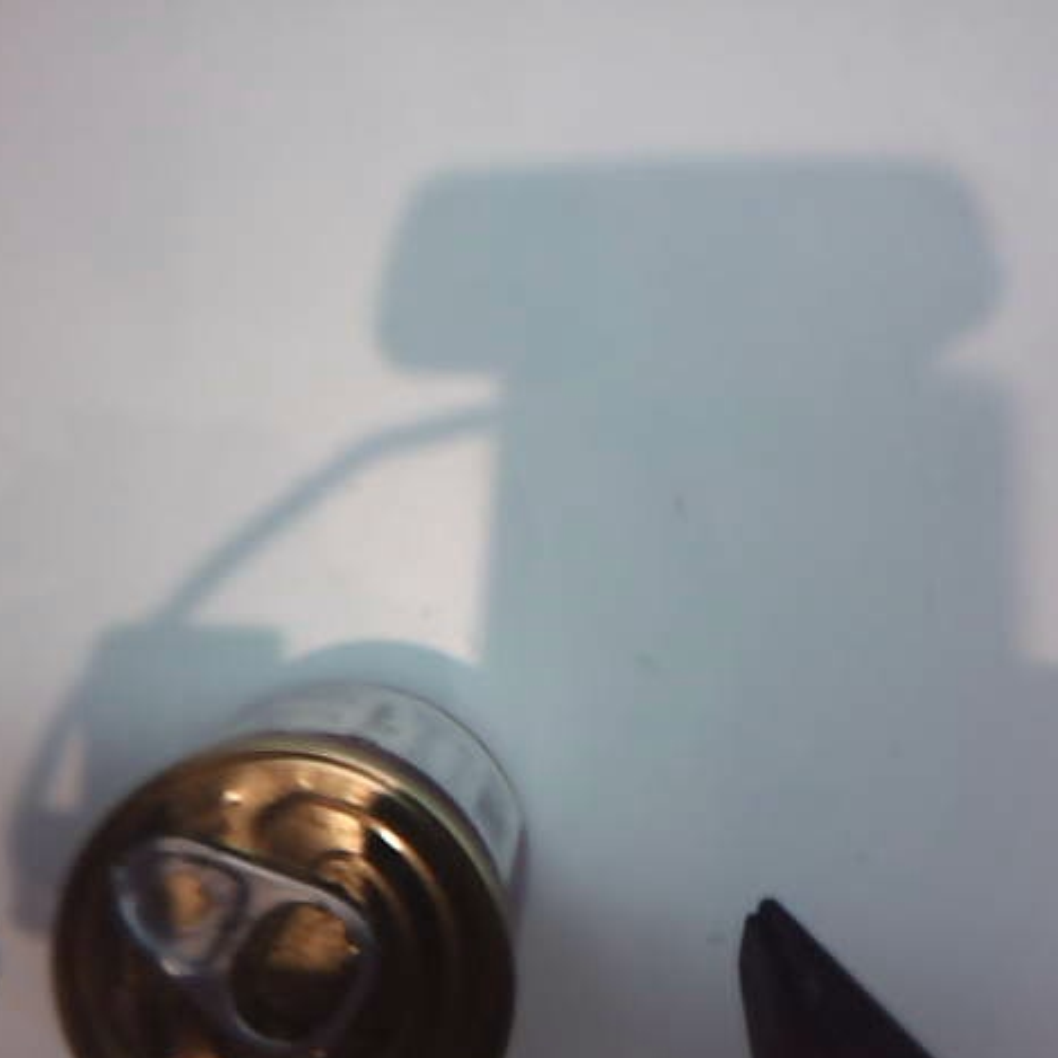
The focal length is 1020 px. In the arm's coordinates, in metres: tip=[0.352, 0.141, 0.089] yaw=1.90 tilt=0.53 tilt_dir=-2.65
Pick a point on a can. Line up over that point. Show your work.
Can: at (289, 907)
Where the gripper would land: (404, 864)
Offset right in the image ≈ -0.013 m
Offset up in the image ≈ -0.006 m
Image right, in the arm's axes = (cos(yaw), sin(yaw)) = (cos(1.90), sin(1.90)) = (-0.323, 0.946)
Image up, in the arm's axes = (-sin(yaw), cos(yaw)) = (-0.946, -0.323)
Move = offset right · image right + offset up · image up = -0.013 · (-0.323, 0.946) + (-0.006) · (-0.946, -0.323) = (0.010, -0.010) m
New position = tip + move = (0.352, 0.141) + (0.010, -0.010) = (0.362, 0.131) m
Length of the move = √(0.010² + (-0.010)²) = 0.014 m
Lined up already (within 0.02 m)? 0.014 < 0.02, so yes
